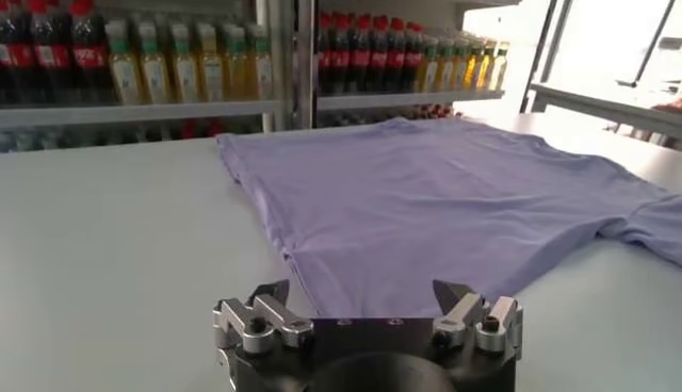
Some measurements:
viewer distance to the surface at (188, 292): 26 cm
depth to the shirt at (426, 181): 46 cm
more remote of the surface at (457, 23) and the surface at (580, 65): The surface at (580, 65)
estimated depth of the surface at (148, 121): 112 cm
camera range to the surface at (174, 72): 95 cm
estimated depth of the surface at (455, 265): 31 cm
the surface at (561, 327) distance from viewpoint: 26 cm
